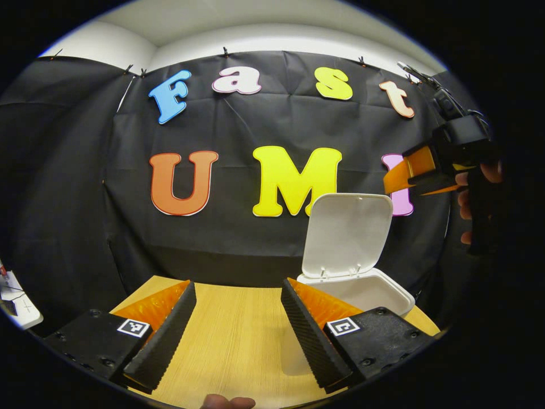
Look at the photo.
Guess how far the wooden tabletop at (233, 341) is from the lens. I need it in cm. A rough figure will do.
36 centimeters
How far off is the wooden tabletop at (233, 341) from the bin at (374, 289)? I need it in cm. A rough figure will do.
40 centimeters
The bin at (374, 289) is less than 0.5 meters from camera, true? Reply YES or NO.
YES
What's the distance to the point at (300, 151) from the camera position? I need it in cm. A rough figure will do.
63 centimeters
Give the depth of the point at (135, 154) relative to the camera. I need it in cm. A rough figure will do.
59 centimeters
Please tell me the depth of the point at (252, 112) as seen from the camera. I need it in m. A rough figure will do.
0.62 meters
